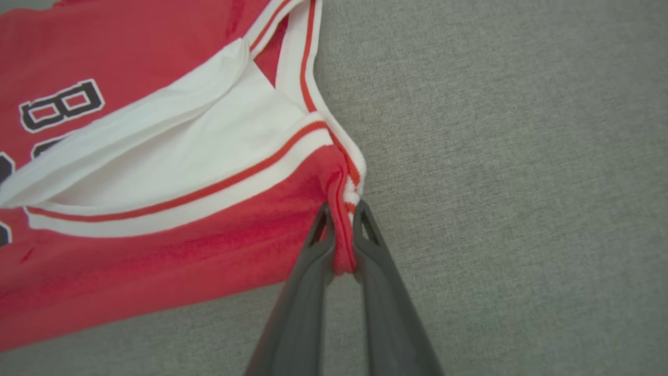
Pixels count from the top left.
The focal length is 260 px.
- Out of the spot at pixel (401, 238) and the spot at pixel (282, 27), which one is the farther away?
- The spot at pixel (282, 27).
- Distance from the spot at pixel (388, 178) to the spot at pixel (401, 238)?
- Approximately 31 millimetres.
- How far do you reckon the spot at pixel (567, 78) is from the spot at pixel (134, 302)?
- Approximately 261 millimetres.
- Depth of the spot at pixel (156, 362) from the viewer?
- Approximately 127 millimetres.
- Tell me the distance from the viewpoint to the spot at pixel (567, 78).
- Approximately 139 millimetres.
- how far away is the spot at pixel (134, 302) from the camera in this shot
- Approximately 128 millimetres.
